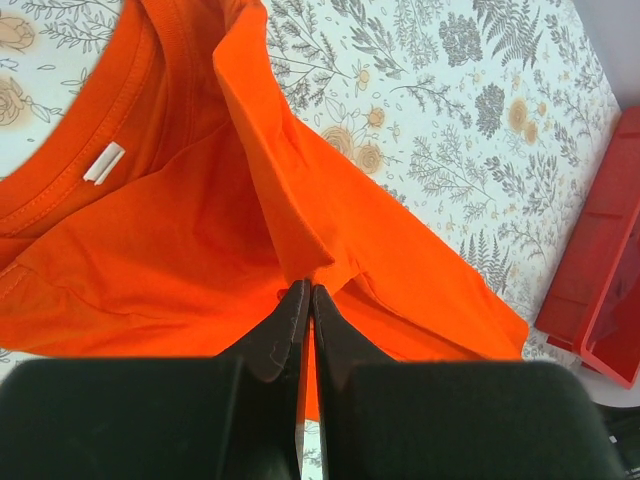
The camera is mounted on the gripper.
Which is closer to the camera if you compare pixel column 549, row 304 and pixel column 25, row 267?
pixel column 25, row 267

Checking: how far is the white label at pixel column 104, row 162 from my camera right now? [cm] Leave out the unit.
24.3

How far does the camera sit from pixel column 328, row 338? [cm] Leave out the unit.
9.0

From where this photo was taken, how far away is pixel column 632, row 239? [cm] Leave out the unit.
66.5

